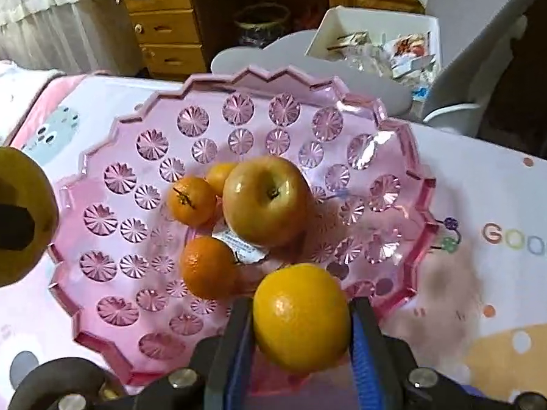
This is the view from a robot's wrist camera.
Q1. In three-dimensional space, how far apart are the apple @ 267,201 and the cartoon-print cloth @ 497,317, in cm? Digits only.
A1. 19.1

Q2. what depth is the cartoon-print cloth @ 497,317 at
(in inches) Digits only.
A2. 9.6

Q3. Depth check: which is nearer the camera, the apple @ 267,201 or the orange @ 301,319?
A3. orange

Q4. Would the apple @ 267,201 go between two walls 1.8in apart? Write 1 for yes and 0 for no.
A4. 0

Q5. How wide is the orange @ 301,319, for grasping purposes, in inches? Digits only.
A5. 1.1

